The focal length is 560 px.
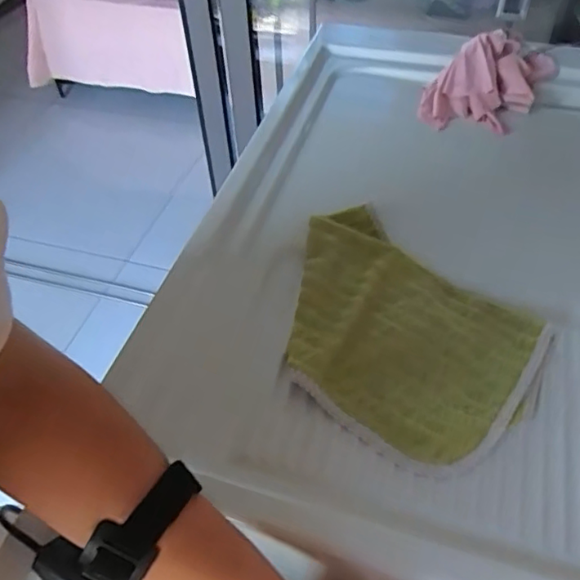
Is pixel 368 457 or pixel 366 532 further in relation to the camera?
pixel 368 457

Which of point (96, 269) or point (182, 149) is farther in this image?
point (182, 149)

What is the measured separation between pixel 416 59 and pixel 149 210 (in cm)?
175.6

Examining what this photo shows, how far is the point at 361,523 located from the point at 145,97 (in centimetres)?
217.5

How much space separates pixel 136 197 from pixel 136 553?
2.198m

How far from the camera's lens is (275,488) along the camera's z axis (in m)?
0.401

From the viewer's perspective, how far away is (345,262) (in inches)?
20.73

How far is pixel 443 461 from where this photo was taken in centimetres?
39.8

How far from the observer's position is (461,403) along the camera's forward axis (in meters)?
0.436

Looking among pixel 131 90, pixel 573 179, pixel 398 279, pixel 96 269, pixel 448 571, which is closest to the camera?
pixel 448 571

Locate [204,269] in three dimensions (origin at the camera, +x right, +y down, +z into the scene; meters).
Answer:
(-0.171, -0.040, 1.129)

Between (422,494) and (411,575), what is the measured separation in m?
0.061

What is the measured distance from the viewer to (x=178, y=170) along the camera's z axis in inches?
90.15

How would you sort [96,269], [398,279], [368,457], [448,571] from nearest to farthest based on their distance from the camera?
[448,571]
[368,457]
[398,279]
[96,269]

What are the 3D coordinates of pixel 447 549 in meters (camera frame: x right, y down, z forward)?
(0.104, 0.171, 0.372)

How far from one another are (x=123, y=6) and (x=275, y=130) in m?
1.324

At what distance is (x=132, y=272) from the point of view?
1752 millimetres

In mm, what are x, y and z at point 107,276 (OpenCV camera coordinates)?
(-568, -42, 1757)

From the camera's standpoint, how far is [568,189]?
976mm

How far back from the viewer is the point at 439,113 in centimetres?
68.8

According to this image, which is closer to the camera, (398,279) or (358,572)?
(358,572)

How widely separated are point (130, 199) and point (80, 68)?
0.530 metres

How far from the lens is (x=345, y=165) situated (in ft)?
3.551
